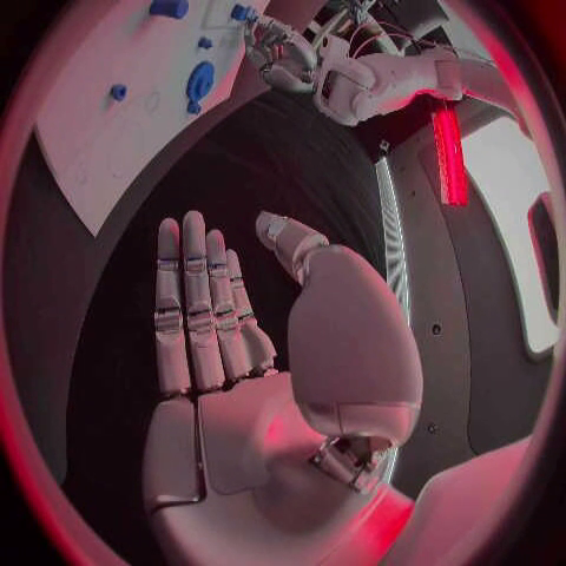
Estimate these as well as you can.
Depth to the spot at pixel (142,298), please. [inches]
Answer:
8.3 inches
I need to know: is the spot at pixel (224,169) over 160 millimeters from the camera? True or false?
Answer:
true
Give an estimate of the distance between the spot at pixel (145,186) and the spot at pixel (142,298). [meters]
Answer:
0.162 meters
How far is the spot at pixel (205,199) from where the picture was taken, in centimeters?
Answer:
30.9 centimeters
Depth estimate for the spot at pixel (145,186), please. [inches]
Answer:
8.1 inches
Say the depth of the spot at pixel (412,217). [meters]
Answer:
1.700 meters
